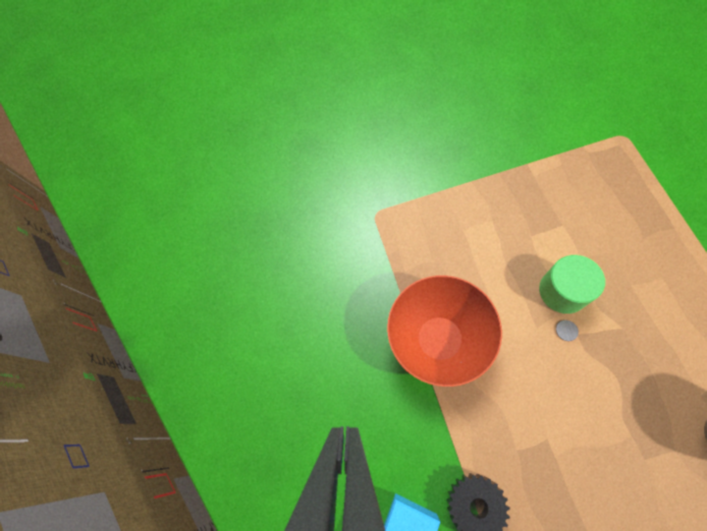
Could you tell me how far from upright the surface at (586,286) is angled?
approximately 90°
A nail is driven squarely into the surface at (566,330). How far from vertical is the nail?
approximately 0°
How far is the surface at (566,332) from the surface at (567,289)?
approximately 5 cm
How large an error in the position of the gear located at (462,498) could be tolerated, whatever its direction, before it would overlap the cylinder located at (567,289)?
approximately 15 cm
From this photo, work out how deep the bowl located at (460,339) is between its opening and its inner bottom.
approximately 4 cm
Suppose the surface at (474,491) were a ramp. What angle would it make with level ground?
approximately 0°
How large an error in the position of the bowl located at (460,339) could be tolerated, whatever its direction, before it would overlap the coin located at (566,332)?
approximately 7 cm
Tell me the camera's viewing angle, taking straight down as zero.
approximately 22°
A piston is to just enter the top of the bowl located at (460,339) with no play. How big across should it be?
approximately 9 cm
